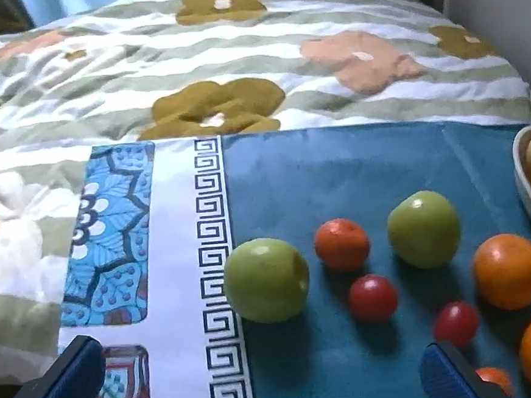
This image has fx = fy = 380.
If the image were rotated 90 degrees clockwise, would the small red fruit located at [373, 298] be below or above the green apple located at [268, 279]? below
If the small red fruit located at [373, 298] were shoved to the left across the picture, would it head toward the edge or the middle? the middle
